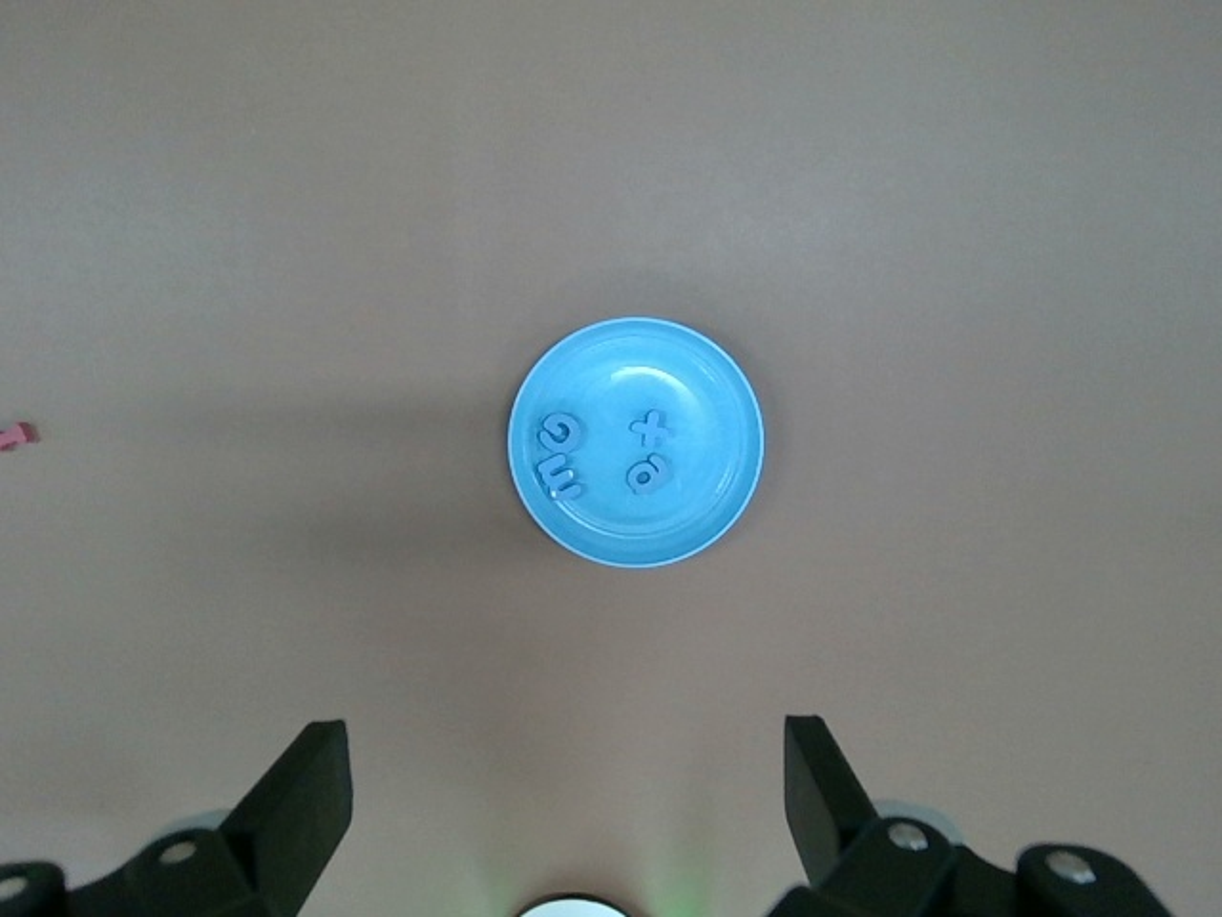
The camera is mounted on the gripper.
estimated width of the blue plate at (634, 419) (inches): 7.8
